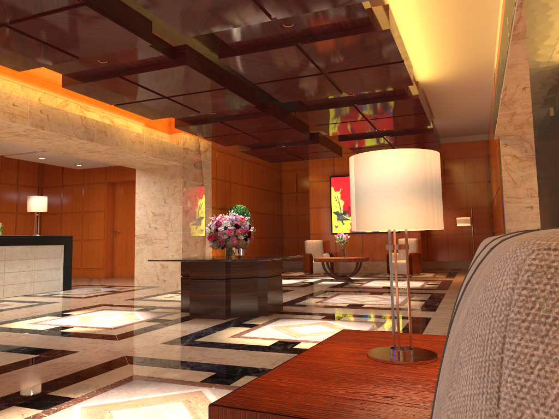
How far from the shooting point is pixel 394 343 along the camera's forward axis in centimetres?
179

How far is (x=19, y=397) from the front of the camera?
3071 mm

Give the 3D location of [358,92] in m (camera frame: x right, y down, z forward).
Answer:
(1.26, -1.55, 7.67)

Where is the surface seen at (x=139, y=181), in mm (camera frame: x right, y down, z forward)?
(-3328, -208, 11495)

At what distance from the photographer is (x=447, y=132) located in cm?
1480

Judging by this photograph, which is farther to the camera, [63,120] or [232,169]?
[232,169]

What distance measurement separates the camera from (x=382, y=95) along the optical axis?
8157mm

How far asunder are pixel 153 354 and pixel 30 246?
21.3 ft

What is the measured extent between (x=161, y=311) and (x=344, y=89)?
4.28m

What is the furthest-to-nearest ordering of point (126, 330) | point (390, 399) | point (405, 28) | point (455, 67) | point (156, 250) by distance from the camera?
point (156, 250) > point (455, 67) > point (405, 28) > point (126, 330) > point (390, 399)

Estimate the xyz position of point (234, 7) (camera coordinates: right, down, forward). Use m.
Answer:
(-0.45, -1.82, 4.82)

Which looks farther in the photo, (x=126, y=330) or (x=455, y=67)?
(x=455, y=67)

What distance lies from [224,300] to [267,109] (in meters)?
4.23

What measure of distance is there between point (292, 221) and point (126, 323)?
38.4 ft

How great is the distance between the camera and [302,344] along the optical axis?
4487 millimetres

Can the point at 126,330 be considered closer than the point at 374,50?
Yes

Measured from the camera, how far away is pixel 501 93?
6.00m

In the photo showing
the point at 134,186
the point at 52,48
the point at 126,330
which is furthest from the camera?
the point at 134,186

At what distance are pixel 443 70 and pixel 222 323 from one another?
6.54 meters

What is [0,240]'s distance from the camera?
347 inches

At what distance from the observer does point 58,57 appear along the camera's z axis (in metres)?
6.01

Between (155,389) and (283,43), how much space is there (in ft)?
13.7

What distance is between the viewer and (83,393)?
3.14 metres
